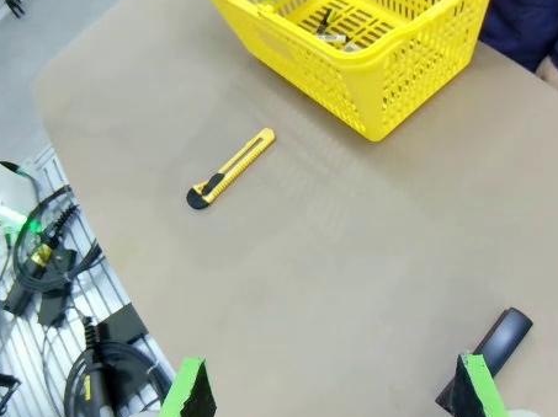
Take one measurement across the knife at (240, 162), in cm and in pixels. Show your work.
True span ≈ 14.4 cm
Endpoints: (189, 205), (275, 135)
Apparent span = √((275 - 189)² + (205 - 135)²) = 111 px
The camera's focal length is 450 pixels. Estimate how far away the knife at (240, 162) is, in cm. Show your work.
Depth = focal length · true span / apparent span = 450 · 14.4 / 111 = 58.4 cm
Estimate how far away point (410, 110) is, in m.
0.53
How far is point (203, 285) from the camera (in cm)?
51.9
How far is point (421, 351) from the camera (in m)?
0.44
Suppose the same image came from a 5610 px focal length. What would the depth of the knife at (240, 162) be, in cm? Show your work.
Depth = focal length · true span / apparent span = 5610 · 14.4 / 111 = 727.8 cm
